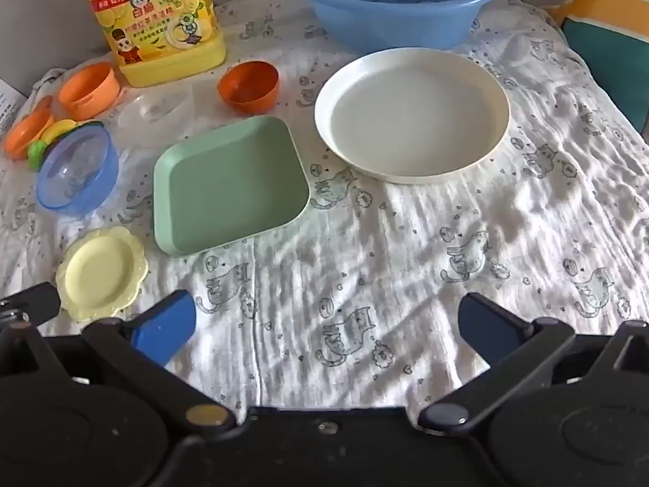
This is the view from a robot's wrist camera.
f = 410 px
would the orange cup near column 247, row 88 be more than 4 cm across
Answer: yes
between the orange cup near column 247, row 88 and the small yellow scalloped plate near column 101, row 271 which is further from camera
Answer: orange cup
